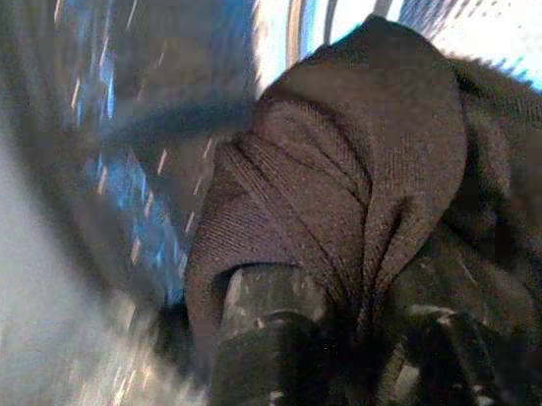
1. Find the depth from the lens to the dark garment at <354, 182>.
Looks like 6.4 cm.
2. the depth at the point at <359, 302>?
About 6.4 cm from the camera.
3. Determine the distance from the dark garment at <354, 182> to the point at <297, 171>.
Close to 1.0 cm.
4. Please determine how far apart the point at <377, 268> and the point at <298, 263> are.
approx 1.4 cm
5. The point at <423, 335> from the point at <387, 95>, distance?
roughly 4.3 cm
